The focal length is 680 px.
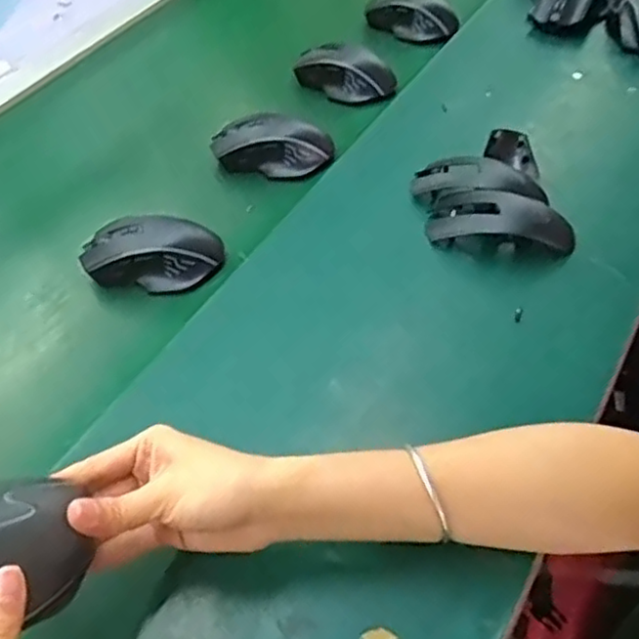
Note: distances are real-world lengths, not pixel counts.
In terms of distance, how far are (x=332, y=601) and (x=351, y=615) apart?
0.51 inches

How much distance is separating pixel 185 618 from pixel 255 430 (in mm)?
137

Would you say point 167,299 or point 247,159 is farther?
point 247,159

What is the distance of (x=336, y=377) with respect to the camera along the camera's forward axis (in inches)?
19.14

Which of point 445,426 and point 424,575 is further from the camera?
point 445,426

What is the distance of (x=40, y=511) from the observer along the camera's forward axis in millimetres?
339

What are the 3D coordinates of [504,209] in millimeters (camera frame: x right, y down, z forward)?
(153, -91, 561)

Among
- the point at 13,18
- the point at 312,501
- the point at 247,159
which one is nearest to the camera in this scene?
the point at 312,501

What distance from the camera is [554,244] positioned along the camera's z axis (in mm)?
549

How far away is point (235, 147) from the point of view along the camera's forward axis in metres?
0.65

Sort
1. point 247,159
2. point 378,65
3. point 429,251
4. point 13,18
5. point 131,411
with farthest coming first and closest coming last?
point 13,18
point 378,65
point 247,159
point 429,251
point 131,411

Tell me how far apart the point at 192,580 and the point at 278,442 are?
11.4 cm

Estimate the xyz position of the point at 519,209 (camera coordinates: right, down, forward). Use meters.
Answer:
(0.164, -0.090, 0.558)

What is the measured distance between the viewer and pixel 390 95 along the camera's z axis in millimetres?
759

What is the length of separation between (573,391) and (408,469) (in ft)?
0.66

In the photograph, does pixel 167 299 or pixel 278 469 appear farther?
pixel 167 299

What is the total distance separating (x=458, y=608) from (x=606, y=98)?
0.55 m

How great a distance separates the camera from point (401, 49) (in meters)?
0.88

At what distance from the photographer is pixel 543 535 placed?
0.38 meters

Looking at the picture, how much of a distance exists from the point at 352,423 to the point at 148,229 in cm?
24.0

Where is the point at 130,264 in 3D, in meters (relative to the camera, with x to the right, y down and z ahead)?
(-0.154, -0.045, 0.555)

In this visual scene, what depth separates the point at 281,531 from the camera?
38.1 centimetres

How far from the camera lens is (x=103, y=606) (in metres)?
0.38
